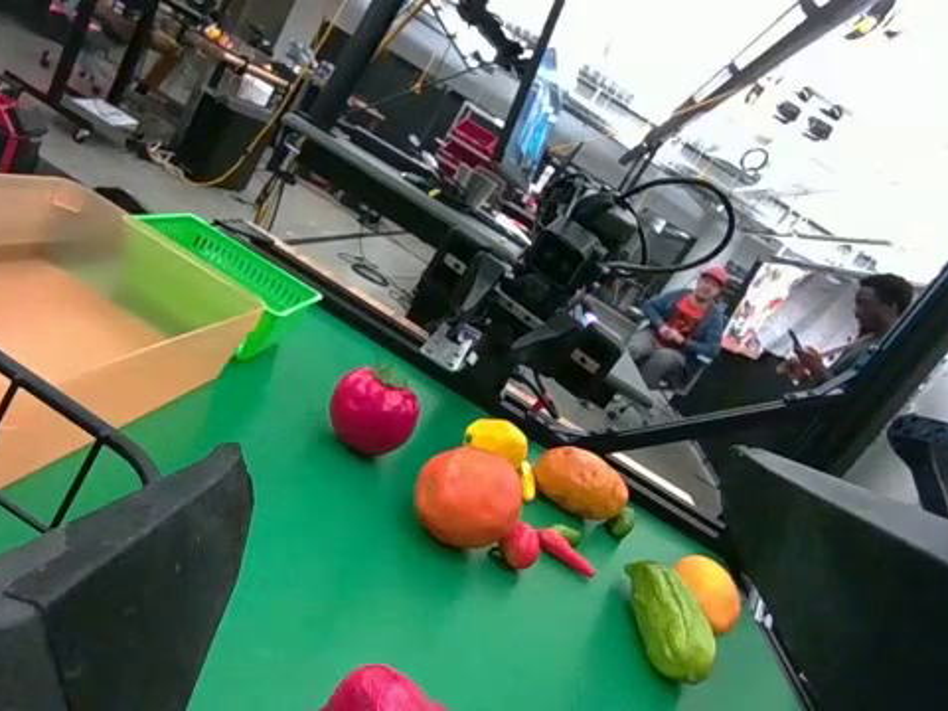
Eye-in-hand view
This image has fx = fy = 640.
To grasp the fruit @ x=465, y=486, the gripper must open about 73 mm.
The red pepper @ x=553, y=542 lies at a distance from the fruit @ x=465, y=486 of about 139 mm.
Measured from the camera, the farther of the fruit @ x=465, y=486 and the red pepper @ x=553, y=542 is the red pepper.
